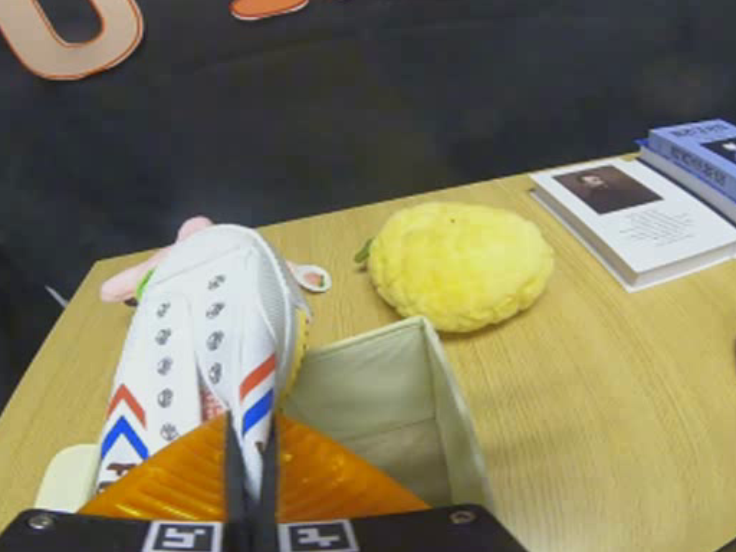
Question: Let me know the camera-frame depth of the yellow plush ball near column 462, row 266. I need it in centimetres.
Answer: That's 39.3cm.

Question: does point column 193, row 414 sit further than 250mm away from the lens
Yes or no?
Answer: no

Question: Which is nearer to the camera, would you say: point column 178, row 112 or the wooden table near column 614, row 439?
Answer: The closer one is the wooden table near column 614, row 439.

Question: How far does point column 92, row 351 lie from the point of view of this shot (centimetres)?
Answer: About 51.2cm.

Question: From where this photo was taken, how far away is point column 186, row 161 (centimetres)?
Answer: 70.7cm, roughly.

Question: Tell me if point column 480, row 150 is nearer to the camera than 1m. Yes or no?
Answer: yes

